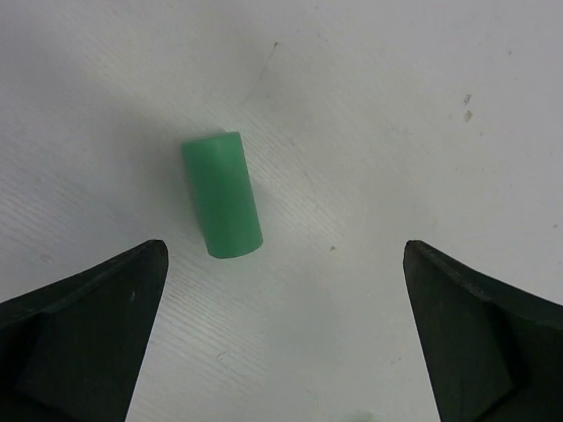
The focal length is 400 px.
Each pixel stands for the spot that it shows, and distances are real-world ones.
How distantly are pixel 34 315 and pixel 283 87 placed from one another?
166 mm

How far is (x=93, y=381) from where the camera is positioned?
0.340 ft

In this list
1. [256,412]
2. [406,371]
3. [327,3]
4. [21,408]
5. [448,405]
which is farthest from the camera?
[406,371]

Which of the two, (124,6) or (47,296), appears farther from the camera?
(124,6)

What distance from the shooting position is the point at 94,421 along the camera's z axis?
0.343 ft

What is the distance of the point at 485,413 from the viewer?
0.271ft

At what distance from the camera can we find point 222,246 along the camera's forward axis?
0.196 metres

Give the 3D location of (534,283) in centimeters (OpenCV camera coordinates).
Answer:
(20.8, 6.0, 31.3)

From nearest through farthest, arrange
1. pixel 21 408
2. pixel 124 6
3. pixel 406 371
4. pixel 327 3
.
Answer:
pixel 21 408
pixel 124 6
pixel 327 3
pixel 406 371

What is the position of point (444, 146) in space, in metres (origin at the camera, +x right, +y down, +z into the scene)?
(0.109, -0.043, 0.257)

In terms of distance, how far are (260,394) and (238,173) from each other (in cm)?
14.1

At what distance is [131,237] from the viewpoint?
0.203 meters

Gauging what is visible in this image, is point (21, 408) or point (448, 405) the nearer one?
point (21, 408)

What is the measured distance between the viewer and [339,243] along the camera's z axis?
0.244 meters

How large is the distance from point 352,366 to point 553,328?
0.723 feet

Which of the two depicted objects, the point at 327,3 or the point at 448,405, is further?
the point at 327,3

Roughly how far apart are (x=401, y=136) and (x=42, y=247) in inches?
8.12

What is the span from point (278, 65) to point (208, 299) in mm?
134

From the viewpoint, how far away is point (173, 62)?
19.4 centimetres

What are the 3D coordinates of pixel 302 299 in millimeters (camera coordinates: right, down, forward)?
(13, 54, 242)

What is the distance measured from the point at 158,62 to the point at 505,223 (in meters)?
0.263

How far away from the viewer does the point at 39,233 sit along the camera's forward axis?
0.189 m

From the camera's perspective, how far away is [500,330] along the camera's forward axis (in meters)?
0.075
